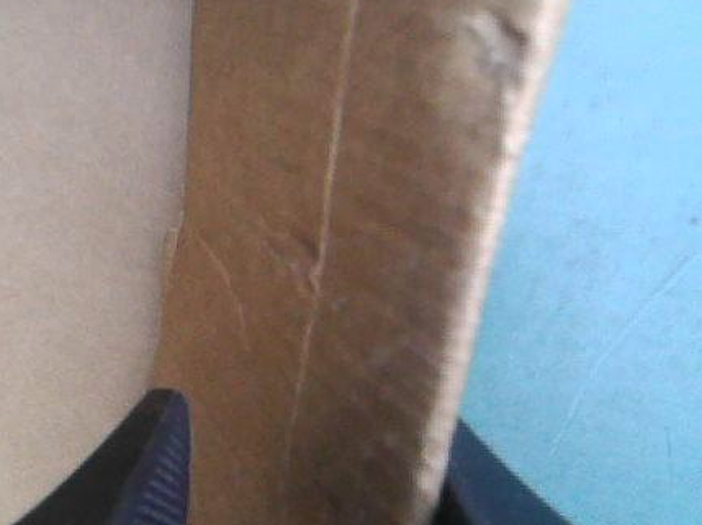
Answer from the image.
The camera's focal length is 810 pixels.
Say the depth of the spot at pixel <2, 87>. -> 0.186 metres from the camera.
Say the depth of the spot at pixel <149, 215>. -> 0.192 metres from the camera.
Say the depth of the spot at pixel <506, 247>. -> 0.202 metres from the camera.
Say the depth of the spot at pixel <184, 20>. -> 0.183 metres from the camera.
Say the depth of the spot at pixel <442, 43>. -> 0.089 metres from the camera.
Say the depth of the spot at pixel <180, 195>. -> 0.191 metres from the camera.
